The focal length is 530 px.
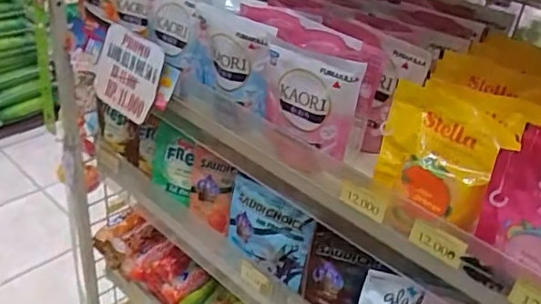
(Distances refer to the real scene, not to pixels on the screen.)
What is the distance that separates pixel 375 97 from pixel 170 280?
20.14 inches

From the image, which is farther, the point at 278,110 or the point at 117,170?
the point at 117,170

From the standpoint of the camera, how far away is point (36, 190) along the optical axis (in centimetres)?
251.0

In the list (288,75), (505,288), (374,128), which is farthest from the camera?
(374,128)

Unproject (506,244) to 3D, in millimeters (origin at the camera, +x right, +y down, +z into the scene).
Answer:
(198, 78, 445)

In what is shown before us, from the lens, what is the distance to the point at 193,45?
2.204 feet

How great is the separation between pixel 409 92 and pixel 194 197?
0.40 m

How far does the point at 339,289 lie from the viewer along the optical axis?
0.64 m

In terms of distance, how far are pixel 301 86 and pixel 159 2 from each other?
0.28 meters

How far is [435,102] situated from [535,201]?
0.12 m

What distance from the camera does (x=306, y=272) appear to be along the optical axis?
0.66 m

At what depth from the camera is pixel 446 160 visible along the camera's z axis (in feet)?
1.56

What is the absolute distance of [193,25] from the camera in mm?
664

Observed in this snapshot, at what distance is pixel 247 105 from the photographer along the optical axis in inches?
24.85

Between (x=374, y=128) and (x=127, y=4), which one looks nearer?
(x=374, y=128)

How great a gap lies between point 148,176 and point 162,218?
7.3 cm

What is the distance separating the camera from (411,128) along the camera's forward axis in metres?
0.50

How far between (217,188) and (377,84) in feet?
0.98

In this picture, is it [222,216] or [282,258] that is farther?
[222,216]

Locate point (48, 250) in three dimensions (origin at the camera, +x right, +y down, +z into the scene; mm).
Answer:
(-902, 402, 2159)

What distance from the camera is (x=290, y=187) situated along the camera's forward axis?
610 mm

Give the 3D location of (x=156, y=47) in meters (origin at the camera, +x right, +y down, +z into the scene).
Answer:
(-0.151, -0.137, 0.700)

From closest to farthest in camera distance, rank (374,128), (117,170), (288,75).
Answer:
(288,75)
(374,128)
(117,170)
